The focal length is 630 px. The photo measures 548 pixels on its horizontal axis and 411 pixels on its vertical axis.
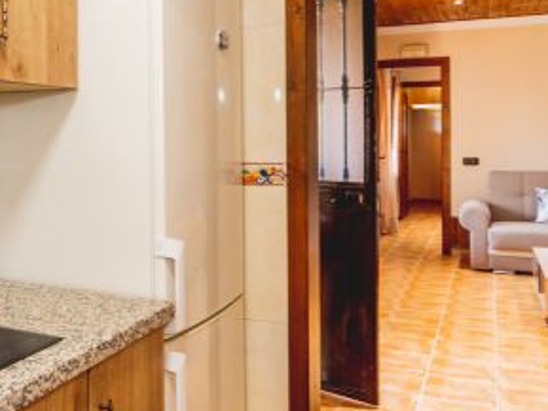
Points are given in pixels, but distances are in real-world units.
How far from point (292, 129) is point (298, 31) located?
1.05 ft

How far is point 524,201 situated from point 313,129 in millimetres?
5390

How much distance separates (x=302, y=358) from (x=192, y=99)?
3.15 feet

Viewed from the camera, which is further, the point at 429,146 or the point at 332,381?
the point at 429,146

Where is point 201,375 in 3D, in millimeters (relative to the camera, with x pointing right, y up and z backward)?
(-216, -484, -1882)

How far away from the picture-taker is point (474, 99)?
742cm

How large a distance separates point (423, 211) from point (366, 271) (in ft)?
28.3

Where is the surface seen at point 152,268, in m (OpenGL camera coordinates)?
(-0.32, -0.16, -1.66)

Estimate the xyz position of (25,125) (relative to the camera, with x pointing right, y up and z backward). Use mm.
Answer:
(-723, 228, -1746)

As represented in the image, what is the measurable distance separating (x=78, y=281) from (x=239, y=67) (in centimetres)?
88

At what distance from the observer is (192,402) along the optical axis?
72.2 inches

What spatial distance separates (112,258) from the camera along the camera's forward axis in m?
1.69

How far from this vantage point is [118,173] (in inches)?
64.6

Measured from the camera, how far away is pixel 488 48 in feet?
24.2

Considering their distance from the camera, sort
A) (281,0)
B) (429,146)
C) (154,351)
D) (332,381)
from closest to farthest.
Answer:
(154,351), (281,0), (332,381), (429,146)

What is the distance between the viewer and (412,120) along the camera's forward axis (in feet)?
43.3

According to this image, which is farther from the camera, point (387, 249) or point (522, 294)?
point (387, 249)

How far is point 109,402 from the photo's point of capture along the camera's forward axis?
1409mm

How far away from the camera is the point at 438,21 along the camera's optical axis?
24.3 ft

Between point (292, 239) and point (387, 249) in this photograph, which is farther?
point (387, 249)

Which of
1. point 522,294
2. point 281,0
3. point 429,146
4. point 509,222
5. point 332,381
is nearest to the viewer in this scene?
point 281,0

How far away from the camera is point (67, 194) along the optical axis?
1.71 metres

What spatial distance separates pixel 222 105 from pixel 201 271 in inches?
20.0
